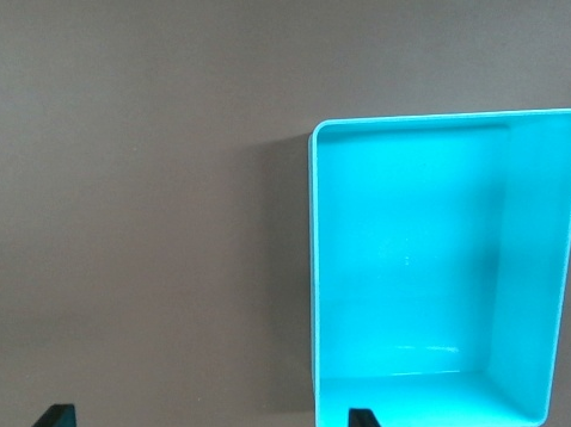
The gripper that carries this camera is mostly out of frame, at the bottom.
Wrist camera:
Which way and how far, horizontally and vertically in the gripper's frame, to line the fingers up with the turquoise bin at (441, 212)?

Right 23.5cm / up 6.0cm.

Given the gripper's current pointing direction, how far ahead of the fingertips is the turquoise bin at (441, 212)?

Roughly 36.6cm.

